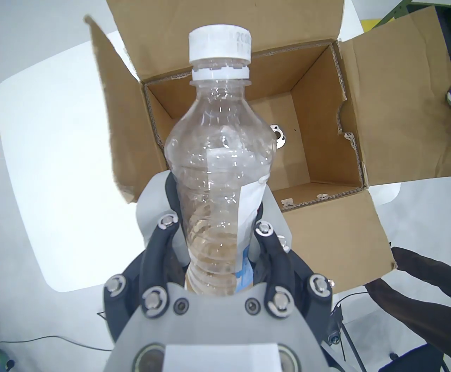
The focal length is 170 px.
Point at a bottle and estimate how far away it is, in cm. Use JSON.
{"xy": [220, 151], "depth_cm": 8.0}
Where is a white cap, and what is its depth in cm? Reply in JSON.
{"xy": [210, 42], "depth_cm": 7.3}
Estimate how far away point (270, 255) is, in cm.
7.6
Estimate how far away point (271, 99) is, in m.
0.394
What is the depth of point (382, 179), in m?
0.248
